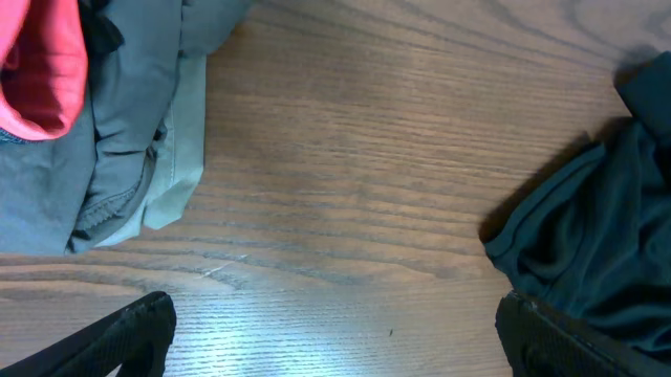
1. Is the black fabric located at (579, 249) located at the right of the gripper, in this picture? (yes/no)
Yes.
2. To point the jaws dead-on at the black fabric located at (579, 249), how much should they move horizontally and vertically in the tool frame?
Shift 8 inches right and 4 inches down.
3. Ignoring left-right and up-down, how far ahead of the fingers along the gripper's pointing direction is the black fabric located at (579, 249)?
Looks like 7 inches.
